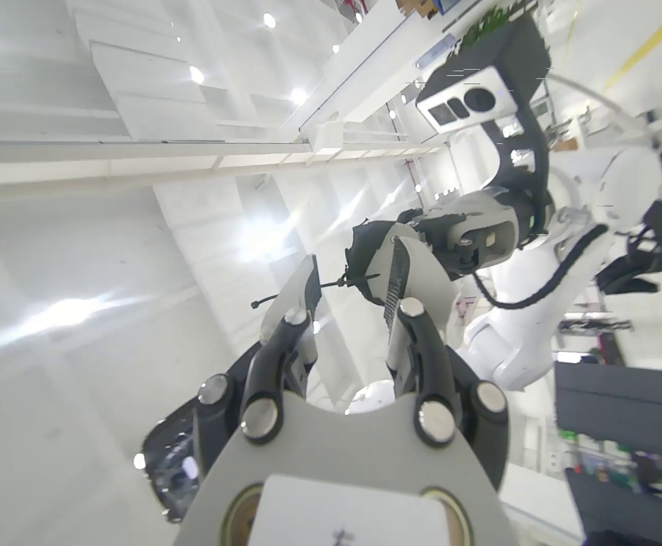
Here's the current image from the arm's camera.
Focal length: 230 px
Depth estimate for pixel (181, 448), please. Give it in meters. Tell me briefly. The camera sees pixel (181, 448) at a depth of 0.470 meters.
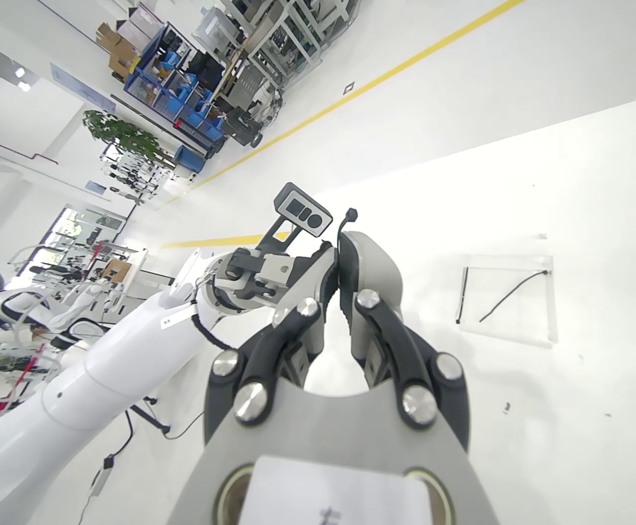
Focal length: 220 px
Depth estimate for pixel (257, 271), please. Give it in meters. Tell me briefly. The camera sees pixel (257, 271) at a depth of 0.169 meters.
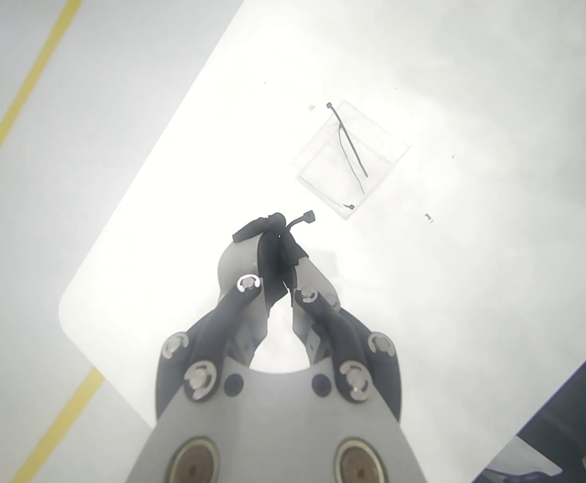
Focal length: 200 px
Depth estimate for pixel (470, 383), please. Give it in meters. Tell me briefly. The camera sees pixel (470, 383) at a depth of 0.234 meters.
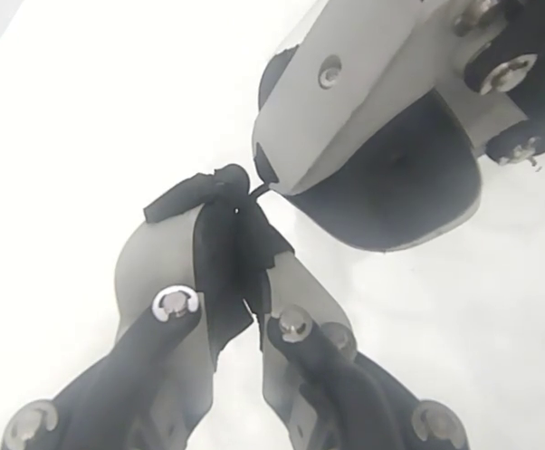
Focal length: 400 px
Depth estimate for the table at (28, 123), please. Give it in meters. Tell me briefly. The camera sees the table at (28, 123) at a depth of 0.312 meters.
